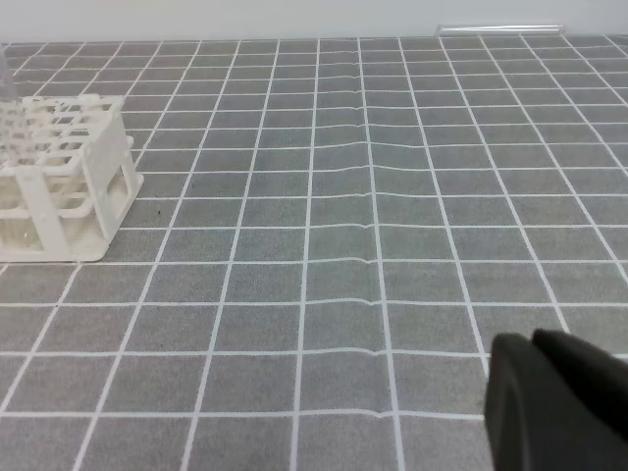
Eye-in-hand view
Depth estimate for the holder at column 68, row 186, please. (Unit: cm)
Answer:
I'd say 36.2 centimetres.
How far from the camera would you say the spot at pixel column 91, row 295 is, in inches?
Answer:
Somewhere near 14.1 inches.
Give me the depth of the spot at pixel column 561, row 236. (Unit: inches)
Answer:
Its depth is about 15.2 inches.
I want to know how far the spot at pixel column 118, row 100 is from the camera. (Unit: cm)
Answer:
40.5 centimetres.
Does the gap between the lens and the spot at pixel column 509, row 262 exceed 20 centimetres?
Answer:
yes
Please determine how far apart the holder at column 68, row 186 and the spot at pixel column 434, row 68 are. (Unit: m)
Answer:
Close to 0.419 metres.
